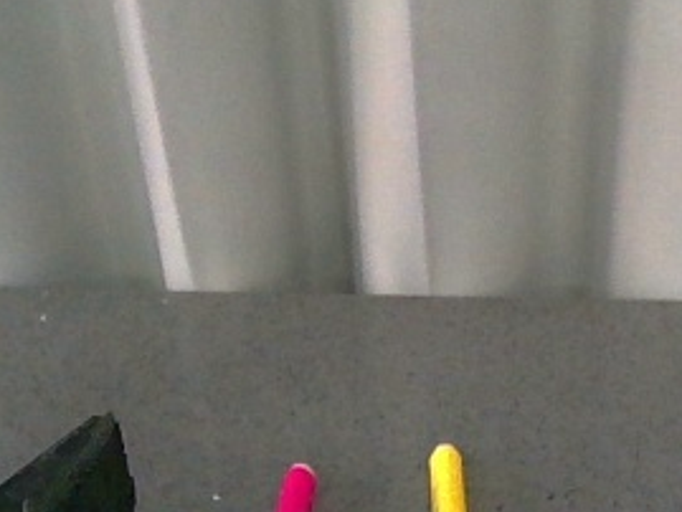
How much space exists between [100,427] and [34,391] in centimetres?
52.4

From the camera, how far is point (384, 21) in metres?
0.56

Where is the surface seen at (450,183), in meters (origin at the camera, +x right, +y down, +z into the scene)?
(0.068, -0.045, 0.620)

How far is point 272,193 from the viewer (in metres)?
0.67

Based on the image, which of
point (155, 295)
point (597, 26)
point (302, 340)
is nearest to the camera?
point (597, 26)

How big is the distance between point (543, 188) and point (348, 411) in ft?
0.65

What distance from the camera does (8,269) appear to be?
2.328 ft

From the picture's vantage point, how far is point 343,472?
51.7 centimetres

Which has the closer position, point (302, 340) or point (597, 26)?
point (597, 26)

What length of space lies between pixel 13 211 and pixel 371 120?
0.25 metres

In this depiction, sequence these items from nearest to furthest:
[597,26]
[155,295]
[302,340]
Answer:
1. [597,26]
2. [302,340]
3. [155,295]

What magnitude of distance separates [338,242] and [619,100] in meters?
0.22

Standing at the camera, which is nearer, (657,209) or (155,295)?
(657,209)

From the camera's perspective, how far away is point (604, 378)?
1.849 feet

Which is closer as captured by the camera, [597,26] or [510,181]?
[597,26]

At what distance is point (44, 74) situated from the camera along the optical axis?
2.169 ft

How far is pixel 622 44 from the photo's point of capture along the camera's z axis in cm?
56.8

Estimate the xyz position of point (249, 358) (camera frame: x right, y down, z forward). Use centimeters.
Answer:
(-5.3, 6.1, 61.1)

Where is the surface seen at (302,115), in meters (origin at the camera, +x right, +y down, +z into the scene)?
(-0.023, -0.091, 0.653)

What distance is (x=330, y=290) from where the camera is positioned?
72.2 centimetres

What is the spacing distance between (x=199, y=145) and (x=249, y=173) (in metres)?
0.04

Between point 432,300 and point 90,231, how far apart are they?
0.821ft

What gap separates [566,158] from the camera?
2.075ft
